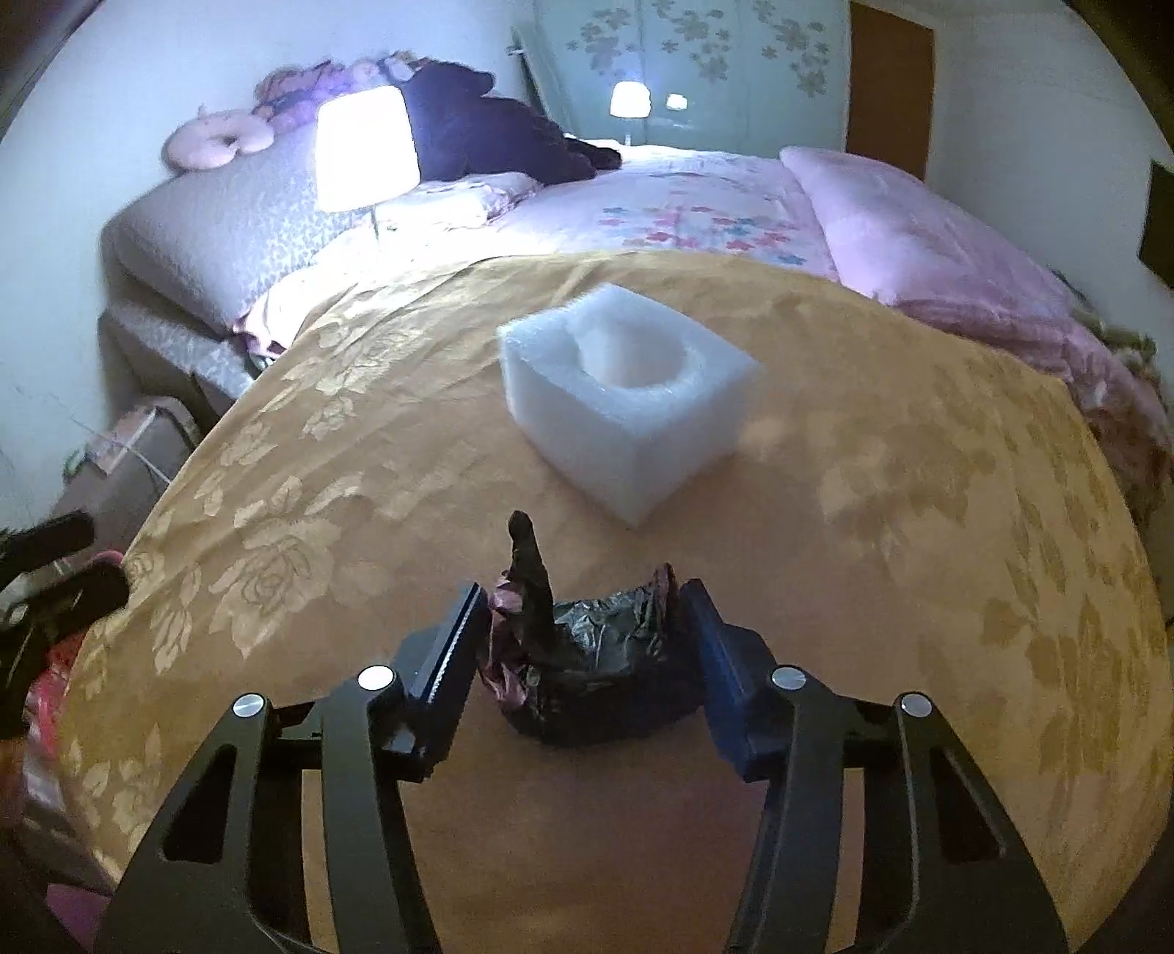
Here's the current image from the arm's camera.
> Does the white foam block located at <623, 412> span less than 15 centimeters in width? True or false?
true
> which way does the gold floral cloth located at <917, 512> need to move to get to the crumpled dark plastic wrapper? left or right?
left
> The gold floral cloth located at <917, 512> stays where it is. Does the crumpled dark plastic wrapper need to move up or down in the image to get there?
up
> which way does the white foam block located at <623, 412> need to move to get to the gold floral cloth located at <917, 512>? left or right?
right
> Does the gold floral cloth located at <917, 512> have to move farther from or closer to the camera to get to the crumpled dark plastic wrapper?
closer
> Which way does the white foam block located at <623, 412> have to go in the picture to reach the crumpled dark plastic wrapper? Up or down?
down
